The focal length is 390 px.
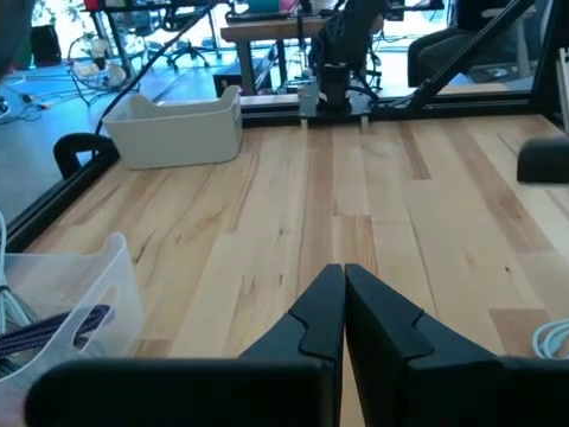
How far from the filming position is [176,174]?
59.5cm

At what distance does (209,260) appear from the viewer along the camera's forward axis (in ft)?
1.371

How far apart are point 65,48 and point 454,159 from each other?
4357 mm

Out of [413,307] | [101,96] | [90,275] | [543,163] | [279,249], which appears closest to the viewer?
[413,307]

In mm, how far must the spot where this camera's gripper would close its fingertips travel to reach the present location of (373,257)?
291

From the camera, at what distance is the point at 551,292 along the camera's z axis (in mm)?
323

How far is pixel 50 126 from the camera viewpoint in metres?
3.367

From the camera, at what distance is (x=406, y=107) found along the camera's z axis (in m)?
0.669

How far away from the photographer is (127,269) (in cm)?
32.4

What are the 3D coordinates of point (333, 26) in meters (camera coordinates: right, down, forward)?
(0.078, -0.293, 0.600)

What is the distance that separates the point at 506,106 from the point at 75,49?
4.176m

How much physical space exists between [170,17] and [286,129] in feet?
11.075

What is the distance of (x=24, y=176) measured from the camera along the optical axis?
2.607 meters

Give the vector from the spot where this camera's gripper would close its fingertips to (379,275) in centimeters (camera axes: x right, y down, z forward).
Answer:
(7.5, 4.0, 25.8)

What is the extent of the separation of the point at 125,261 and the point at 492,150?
0.516m

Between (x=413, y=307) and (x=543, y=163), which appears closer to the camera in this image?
(x=413, y=307)

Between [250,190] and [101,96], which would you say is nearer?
[250,190]

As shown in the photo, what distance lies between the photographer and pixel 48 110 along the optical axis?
12.340 feet

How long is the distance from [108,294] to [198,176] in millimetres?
294

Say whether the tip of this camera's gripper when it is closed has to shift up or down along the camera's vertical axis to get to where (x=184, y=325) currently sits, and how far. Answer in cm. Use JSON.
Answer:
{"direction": "down", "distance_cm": 7.9}

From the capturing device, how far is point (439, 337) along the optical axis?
6.3cm

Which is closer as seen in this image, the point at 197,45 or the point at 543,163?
the point at 543,163

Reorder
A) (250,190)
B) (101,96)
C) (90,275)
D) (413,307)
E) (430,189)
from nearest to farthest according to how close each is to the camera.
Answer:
(413,307) < (90,275) < (430,189) < (250,190) < (101,96)

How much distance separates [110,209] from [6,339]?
0.251 meters

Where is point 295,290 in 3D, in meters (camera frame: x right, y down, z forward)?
(0.011, 0.073, 0.366)

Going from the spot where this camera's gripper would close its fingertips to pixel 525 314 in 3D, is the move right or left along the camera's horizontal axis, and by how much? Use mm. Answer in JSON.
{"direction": "right", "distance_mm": 185}

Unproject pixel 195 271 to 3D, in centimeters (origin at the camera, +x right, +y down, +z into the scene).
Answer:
(-9.2, 6.0, 40.6)
